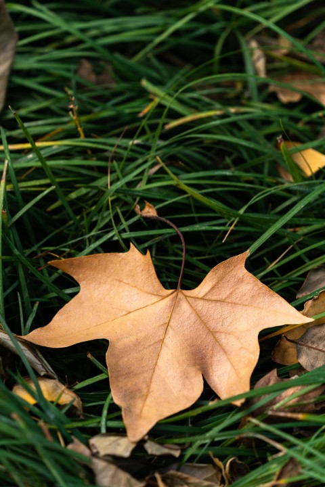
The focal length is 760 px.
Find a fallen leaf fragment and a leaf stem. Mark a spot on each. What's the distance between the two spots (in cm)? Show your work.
Fallen leaf fragment: at (166, 330), depth ~ 40.5 cm
Leaf stem: at (181, 240), depth ~ 43.7 cm
Offset in the image plane ~ 4.9 cm
Depth offset = 43.7 - 40.5 = 3.2 cm
Distance = sqrt(offset in the image plane**2 + depth offset**2) = sqrt(4.9**2 + 3.2**2) = 5.9 cm
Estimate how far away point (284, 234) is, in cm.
45.9
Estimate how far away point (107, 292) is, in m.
0.415
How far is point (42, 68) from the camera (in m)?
0.563
